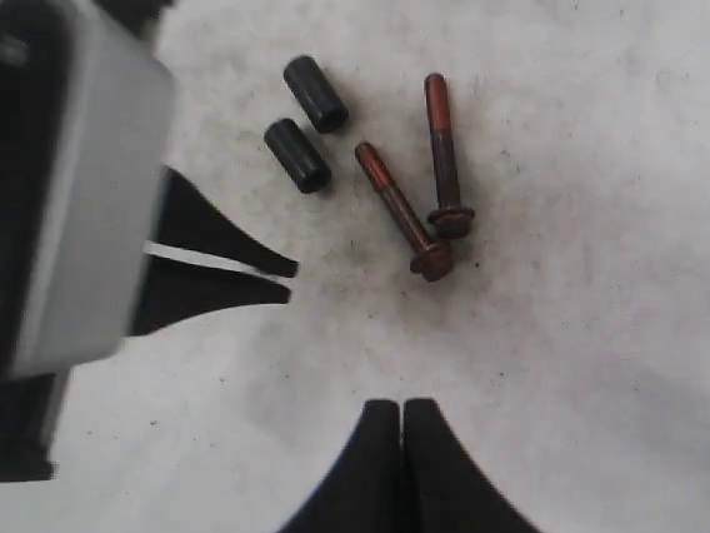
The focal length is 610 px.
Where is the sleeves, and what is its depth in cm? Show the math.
Pixel: (298, 154)
Edge pixels: (273, 124), (321, 188)
Size in the image = √((321 - 273)² + (188 - 124)²) = 80 px
Physical size ≈ 3.8 cm
Depth = focal length · physical size / size in the image = 610 · 3.8 / 80 = 29.0 cm
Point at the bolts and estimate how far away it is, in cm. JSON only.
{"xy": [400, 213], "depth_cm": 27.3}
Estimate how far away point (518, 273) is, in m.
0.260
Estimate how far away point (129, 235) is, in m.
0.122
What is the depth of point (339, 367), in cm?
28.7
